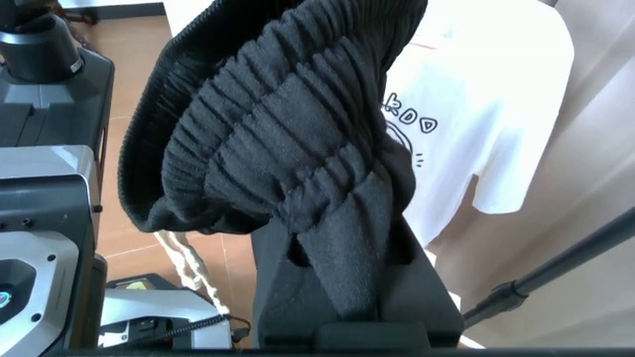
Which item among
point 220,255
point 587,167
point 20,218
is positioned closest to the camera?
point 20,218

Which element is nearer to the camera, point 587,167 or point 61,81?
point 61,81

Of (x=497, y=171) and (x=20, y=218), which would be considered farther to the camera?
(x=497, y=171)

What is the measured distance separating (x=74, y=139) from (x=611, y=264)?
993 mm

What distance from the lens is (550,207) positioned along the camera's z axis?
76.2 centimetres

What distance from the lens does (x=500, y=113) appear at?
54.8 centimetres

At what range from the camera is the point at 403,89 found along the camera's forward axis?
0.567 meters

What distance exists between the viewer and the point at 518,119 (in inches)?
21.30

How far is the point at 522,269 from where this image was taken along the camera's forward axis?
34.65 inches

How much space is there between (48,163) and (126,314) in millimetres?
654

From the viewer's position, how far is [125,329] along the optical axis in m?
0.862

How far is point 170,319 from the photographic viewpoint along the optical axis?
0.911 meters

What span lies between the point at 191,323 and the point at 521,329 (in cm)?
94.5

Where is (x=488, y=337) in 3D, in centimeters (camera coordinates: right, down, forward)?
(57.3, 53.2, 103.6)

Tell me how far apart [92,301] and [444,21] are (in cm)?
64.0

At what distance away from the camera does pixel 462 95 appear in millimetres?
553

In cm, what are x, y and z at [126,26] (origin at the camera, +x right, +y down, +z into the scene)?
(-131.1, -104.6, 216.8)

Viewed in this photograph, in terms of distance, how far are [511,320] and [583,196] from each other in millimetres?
460

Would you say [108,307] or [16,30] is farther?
[108,307]

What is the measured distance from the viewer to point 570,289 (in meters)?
0.747

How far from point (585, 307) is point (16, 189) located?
1083 mm

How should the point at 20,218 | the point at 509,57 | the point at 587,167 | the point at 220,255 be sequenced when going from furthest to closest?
the point at 220,255 > the point at 587,167 > the point at 509,57 > the point at 20,218

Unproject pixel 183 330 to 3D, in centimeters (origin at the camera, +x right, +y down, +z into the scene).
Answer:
(-37.1, 43.1, 87.8)
